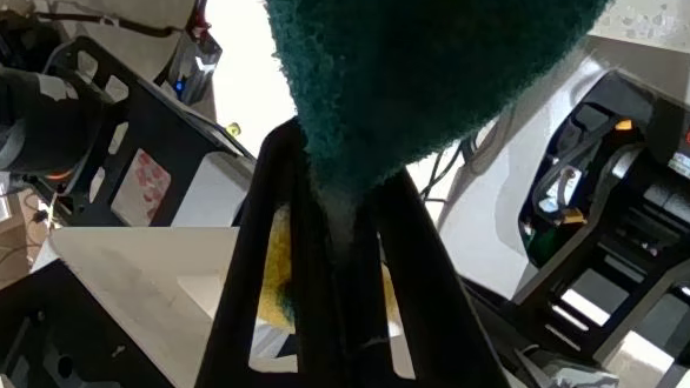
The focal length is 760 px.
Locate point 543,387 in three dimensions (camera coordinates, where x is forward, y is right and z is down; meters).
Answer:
(0.457, 0.113, 0.112)

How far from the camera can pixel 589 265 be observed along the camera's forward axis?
3.331ft

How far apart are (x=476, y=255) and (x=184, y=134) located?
0.736m

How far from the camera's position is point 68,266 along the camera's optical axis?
0.987 feet

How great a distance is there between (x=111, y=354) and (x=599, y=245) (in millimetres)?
853

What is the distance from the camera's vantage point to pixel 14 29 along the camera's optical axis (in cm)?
225.6

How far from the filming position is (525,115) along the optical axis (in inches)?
42.57

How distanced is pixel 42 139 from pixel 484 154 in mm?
721

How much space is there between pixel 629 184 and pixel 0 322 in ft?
2.944

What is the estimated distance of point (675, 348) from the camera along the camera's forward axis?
1098 mm

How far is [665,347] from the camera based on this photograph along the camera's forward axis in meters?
1.113

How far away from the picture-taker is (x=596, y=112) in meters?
1.021

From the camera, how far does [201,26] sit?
1857 mm

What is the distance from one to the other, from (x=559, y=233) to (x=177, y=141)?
0.693 meters

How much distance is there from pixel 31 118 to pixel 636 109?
0.741 m

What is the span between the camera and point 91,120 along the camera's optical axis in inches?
24.10

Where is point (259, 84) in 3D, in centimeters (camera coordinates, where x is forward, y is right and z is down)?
(175.9, -20.3, -25.7)

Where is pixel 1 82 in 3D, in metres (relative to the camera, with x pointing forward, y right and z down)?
(0.543, -0.258, -0.084)
